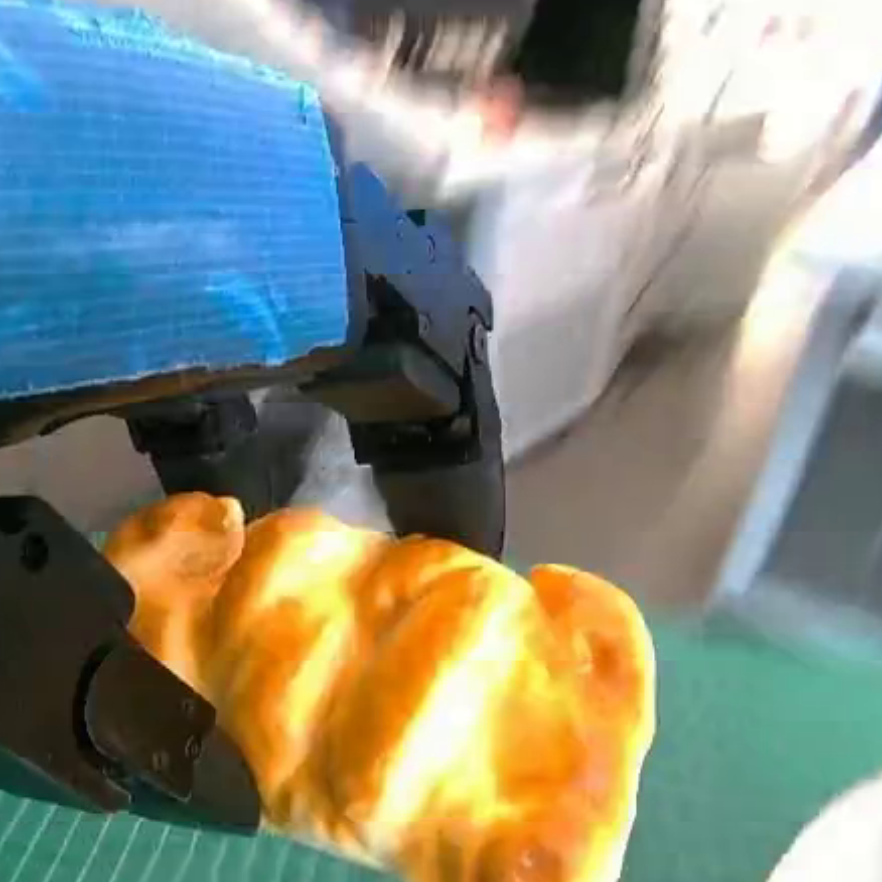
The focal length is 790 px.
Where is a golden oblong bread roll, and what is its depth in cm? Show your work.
Location: (437, 788)
Edge pixels: (332, 846), (402, 539)
Apparent span = √((402 − 332)² + (846 − 539)²) = 315 px
Actual span ≈ 4.5 cm
Depth = focal length × actual span ÷ apparent span = 790 × 4.5 ÷ 315 = 11.3 cm
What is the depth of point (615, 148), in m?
1.06
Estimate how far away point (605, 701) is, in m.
0.11
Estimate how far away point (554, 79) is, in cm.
116.2
